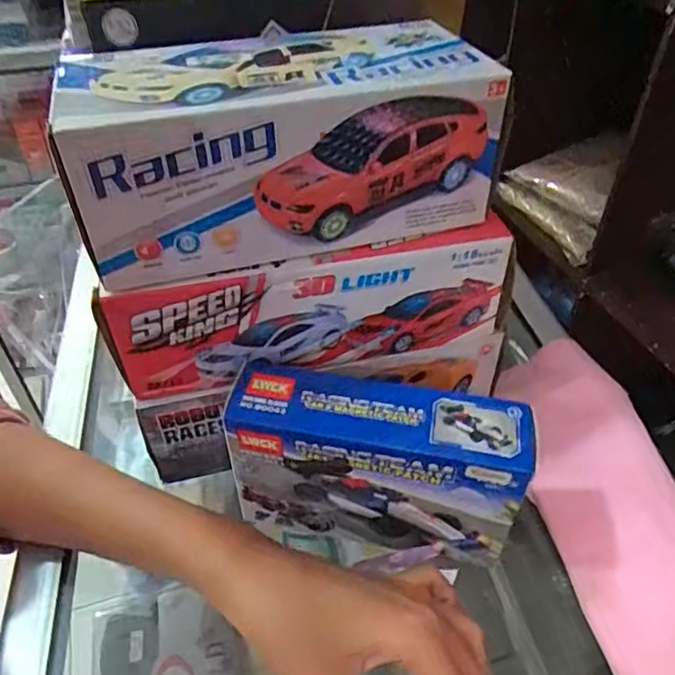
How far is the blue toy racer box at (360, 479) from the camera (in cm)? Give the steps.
Opposite edges: (223, 427), (533, 474)
True size ≈ 16.6 cm
Size in pixels = √((533 - 223)² + (474 - 427)²) = 314 px
Focal length ≈ 580 px
Distance from the camera = focal length × true size / size in pixels = 580 × 16.6 / 314 = 30.7 cm
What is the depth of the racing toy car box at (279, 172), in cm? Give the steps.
Opposite edges: (49, 149), (506, 102)
True size ≈ 22.2 cm
Size in pixels = √((506 - 49)² + (149 - 102)²) = 459 px
Distance from the camera = focal length × true size / size in pixels = 580 × 22.2 / 459 = 28.1 cm
